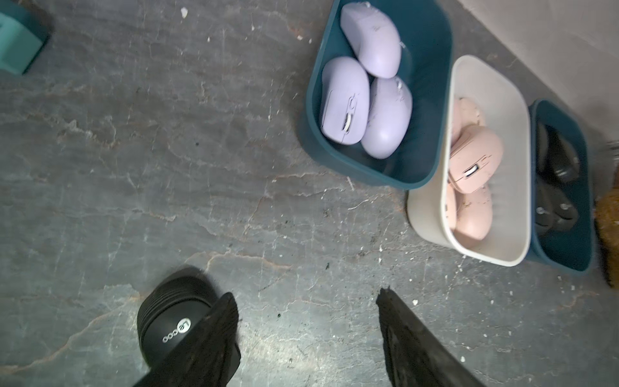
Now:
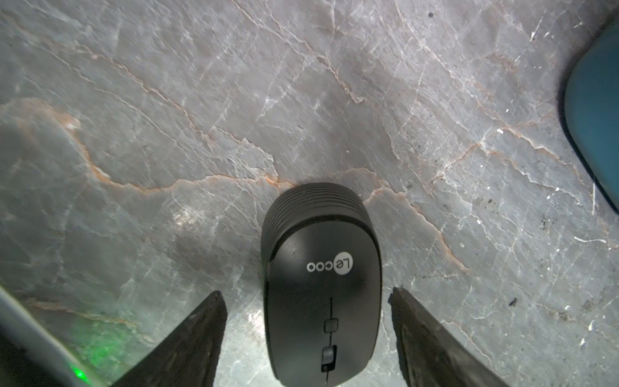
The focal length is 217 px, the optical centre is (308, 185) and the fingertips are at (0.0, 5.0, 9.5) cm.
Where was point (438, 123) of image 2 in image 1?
[232, 200]
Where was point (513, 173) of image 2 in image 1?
[293, 198]
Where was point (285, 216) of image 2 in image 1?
[144, 318]
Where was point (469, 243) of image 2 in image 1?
[285, 252]
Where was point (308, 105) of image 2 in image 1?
[139, 241]
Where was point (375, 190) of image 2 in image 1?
[209, 260]
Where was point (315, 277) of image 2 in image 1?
[169, 343]
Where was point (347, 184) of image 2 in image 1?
[189, 269]
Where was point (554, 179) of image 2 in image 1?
[320, 186]
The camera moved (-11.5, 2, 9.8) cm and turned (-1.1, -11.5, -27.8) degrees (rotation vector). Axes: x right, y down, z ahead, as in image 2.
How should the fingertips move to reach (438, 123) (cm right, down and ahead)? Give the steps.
In image 1: (232, 200)
Lens distortion: small
Without the rotation = (232, 200) rotated by (1.1, 11.5, 27.8) degrees = (279, 170)
Disparity in x = 279 - 438 = -159 px
Pixels from centre = 279 - 308 = -29 px
Depth = (focal length * move right - pixels from centre * move ahead) / disparity = (217 * (-11.5) - (-29) * 9.8) / (-159) = (-2495.5 - (-284.2)) / (-159) = -2211.3 / (-159) = 13.9 cm
Right of the camera: about 8.3 cm
Down from the camera: about -3.7 cm
Offset = (right, down, depth) - fingertips = (8.3, -3.7, 13.9) - (0.0, 5.0, 9.5) = (8.3, -8.7, 4.4) cm
Between the fingers? no
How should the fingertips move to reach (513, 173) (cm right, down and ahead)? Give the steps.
In image 1: (293, 198)
Lens distortion: small
Without the rotation = (293, 198) rotated by (1.1, 11.5, 27.8) degrees = (332, 196)
Disparity in x = 332 - 513 = -181 px
Pixels from centre = 332 - 308 = 24 px
Depth = (focal length * move right - pixels from centre * move ahead) / disparity = (217 * (-11.5) - 24 * 9.8) / (-181) = (-2495.5 - 235.2) / (-181) = -2730.7 / (-181) = 15.1 cm
Right of the camera = (x - centre x) * depth / focal length = (513 - 308) * 15.1 / 217 = 14.3 cm
Down from the camera = (y - centre y) * depth / focal length = (173 - 185) * 15.1 / 217 = -0.8 cm
Offset = (right, down, depth) - fingertips = (14.3, -0.8, 15.1) - (0.0, 5.0, 9.5) = (14.3, -5.8, 5.6) cm
Between the fingers? no
